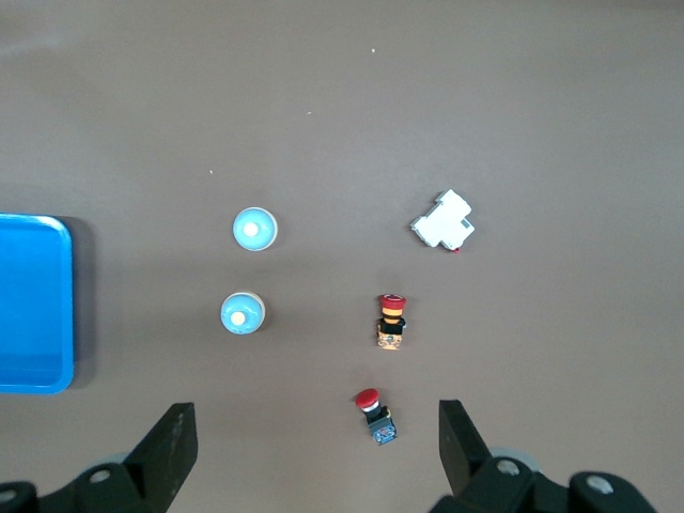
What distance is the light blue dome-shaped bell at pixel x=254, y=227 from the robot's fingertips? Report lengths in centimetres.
43.5
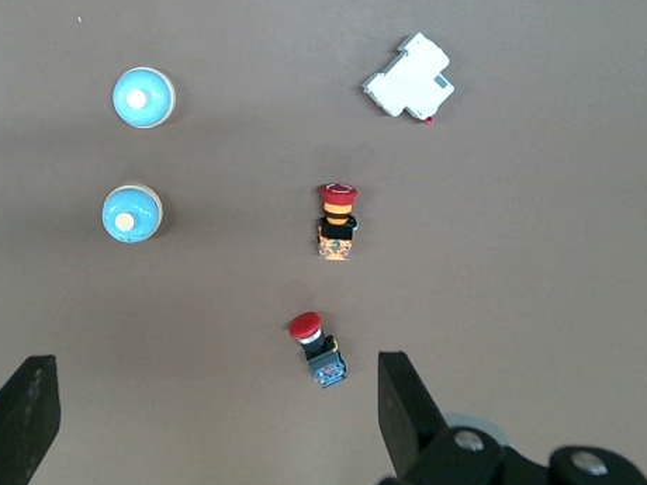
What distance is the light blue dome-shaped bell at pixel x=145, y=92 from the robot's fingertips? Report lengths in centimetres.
40.8
